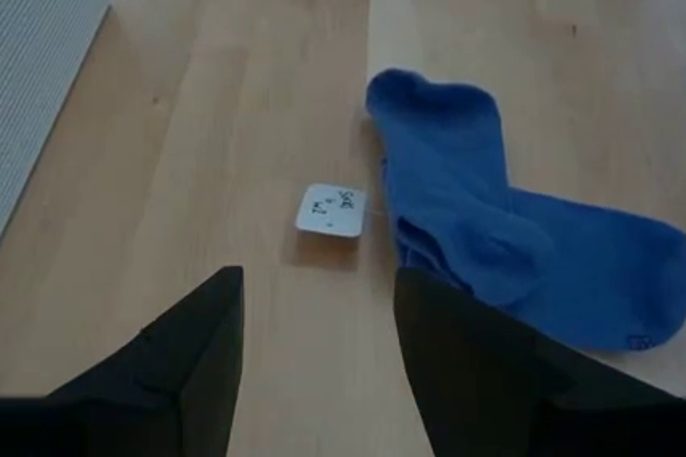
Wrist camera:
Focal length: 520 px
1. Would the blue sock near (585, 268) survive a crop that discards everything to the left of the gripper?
yes
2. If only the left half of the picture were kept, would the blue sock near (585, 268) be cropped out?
yes
